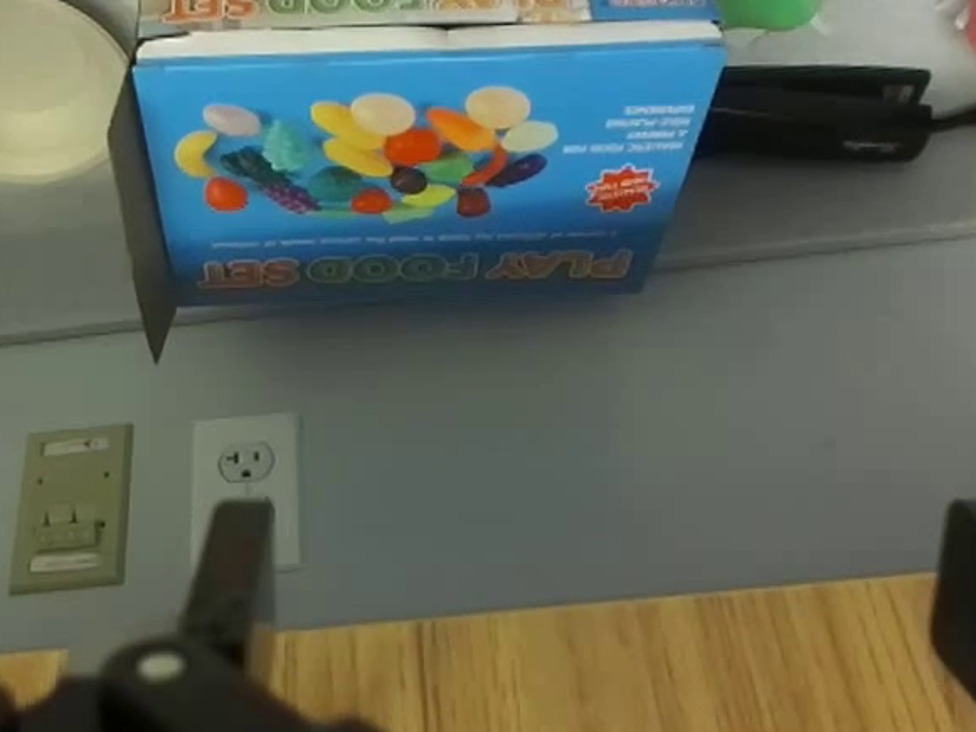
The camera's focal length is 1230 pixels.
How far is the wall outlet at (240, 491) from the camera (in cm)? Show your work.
True size ≈ 6.5 cm
Edges: (192, 491), (297, 491)
Size in pixels = 297 − 192 = 105 px
Depth = focal length × true size / size in pixels = 1230 × 6.5 / 105 = 76.1 cm
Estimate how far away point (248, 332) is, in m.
0.822
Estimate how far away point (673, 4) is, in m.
0.580
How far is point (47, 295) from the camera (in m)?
0.855
